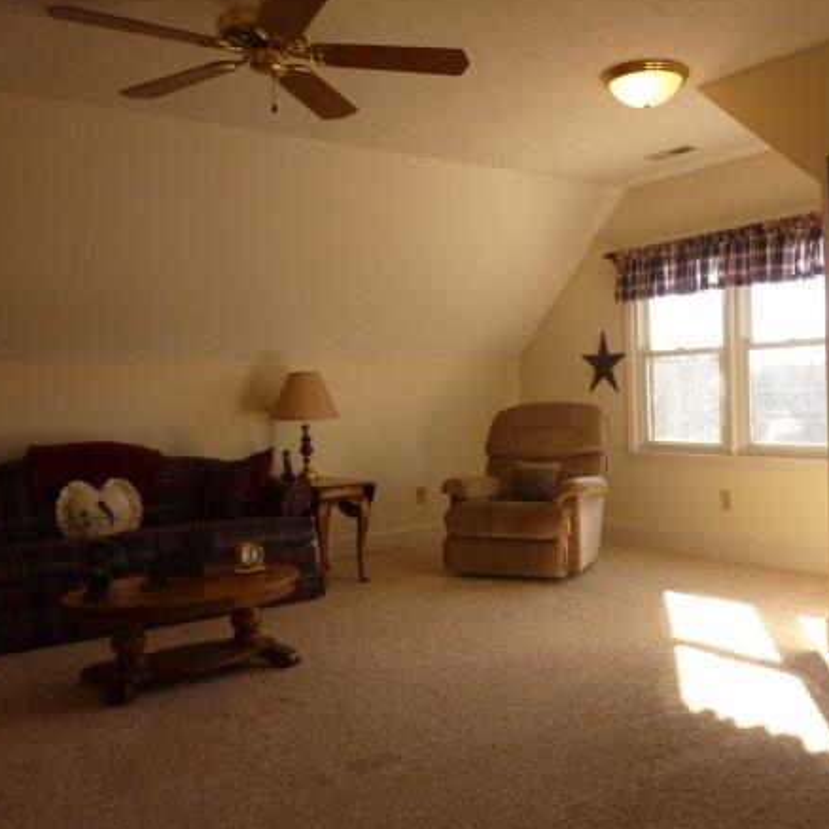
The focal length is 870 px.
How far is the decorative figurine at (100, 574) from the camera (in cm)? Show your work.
Edges: (95, 541), (100, 601)
Real size: about 23.5 cm
Apparent size = sqrt((100 - 95)^2 + (601 - 541)^2) = 60 px
Depth = focal length * real size / apparent size = 870 * 23.5 / 60 = 340.8 cm
